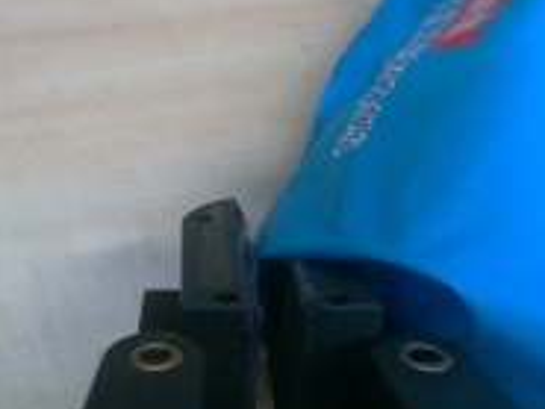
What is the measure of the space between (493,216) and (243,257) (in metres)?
0.03

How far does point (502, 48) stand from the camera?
87 millimetres

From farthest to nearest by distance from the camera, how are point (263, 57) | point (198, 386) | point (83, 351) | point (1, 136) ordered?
point (263, 57) → point (1, 136) → point (83, 351) → point (198, 386)

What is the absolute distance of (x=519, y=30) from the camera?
86mm

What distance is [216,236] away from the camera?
0.317 ft

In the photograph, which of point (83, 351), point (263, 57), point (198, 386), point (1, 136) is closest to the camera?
point (198, 386)

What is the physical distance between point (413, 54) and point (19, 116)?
0.09 m

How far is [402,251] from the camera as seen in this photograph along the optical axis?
0.08 m

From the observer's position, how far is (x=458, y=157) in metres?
0.08

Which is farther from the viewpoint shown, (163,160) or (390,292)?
(163,160)

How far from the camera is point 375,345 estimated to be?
0.249 feet

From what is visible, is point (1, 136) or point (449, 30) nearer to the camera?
point (449, 30)

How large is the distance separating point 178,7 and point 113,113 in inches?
1.49

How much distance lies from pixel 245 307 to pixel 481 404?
0.093ft

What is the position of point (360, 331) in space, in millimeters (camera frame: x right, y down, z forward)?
(10, 15, 79)

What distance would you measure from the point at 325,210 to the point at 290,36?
8.7cm

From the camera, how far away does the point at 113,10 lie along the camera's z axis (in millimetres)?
165

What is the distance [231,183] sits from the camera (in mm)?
144

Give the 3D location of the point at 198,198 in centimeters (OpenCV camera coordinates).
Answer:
(-1.7, -0.1, 14.1)

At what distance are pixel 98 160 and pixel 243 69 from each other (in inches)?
1.71

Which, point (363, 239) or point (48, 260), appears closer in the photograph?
point (363, 239)

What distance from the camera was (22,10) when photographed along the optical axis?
0.533 ft

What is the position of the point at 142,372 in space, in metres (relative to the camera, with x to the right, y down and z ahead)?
(-0.014, 0.018, 0.068)
